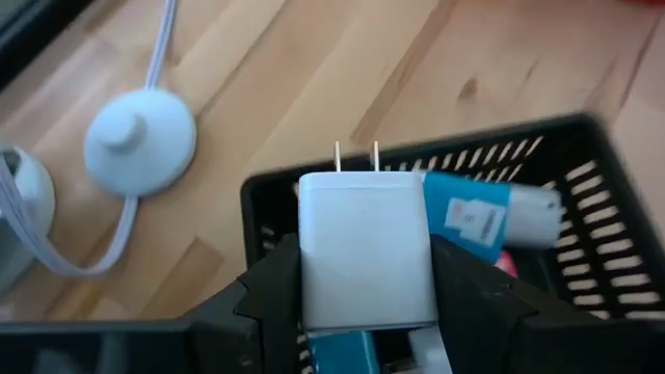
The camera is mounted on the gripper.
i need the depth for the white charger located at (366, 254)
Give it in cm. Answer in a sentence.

It's 9.1 centimetres away.

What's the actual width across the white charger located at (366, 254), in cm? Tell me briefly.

Something like 3.6 centimetres.

